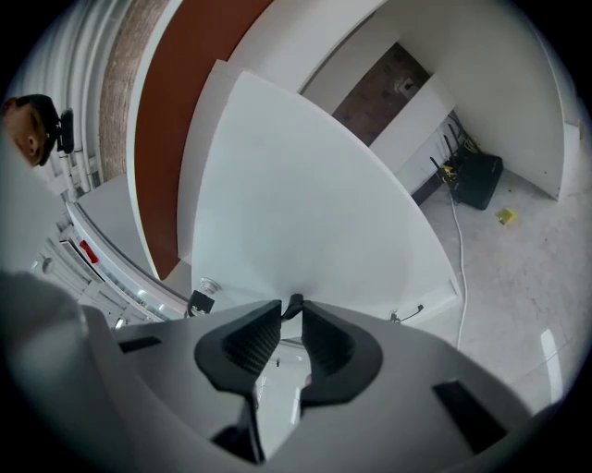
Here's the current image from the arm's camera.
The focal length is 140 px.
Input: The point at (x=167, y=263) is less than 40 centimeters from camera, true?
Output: yep
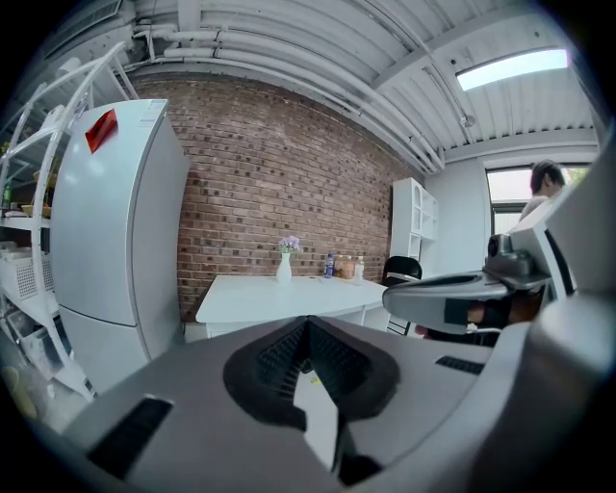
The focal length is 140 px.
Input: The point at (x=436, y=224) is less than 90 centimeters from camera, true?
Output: nope
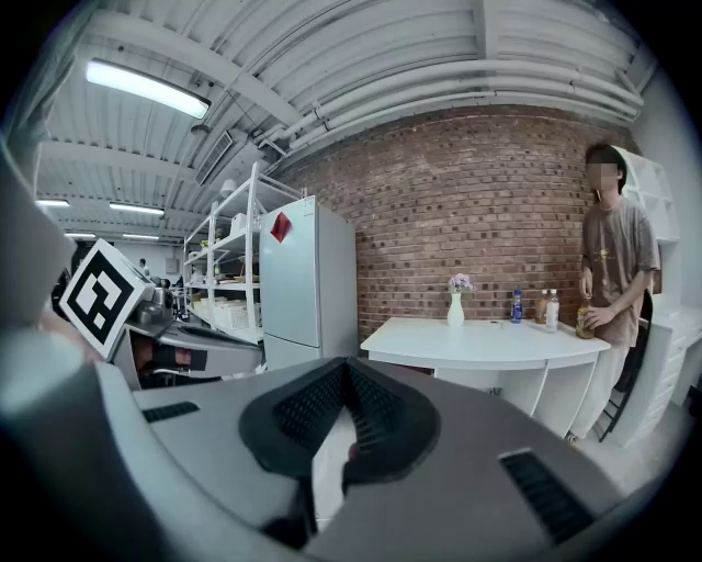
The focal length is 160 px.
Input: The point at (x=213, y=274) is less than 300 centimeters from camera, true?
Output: yep
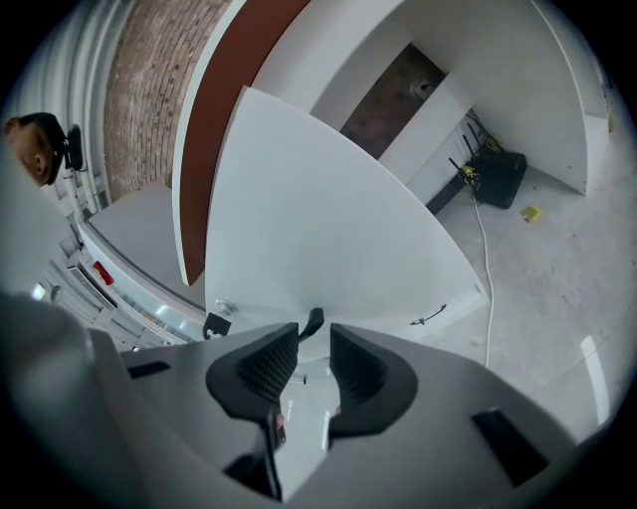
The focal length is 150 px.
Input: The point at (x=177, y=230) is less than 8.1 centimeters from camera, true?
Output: nope
